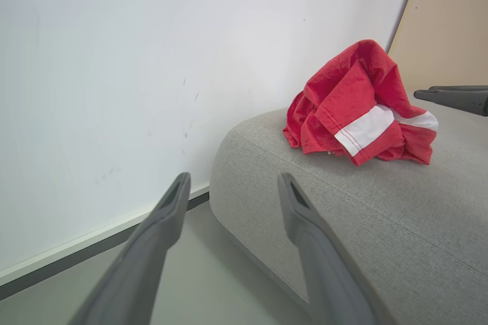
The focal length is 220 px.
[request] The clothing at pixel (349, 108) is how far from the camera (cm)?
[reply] 31.6 cm.
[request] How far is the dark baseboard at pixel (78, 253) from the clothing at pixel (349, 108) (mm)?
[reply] 616 mm.
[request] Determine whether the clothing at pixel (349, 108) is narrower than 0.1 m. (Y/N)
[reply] N.
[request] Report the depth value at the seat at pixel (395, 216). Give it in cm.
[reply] 28.7 cm.
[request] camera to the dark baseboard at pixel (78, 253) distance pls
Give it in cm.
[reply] 49.1 cm.
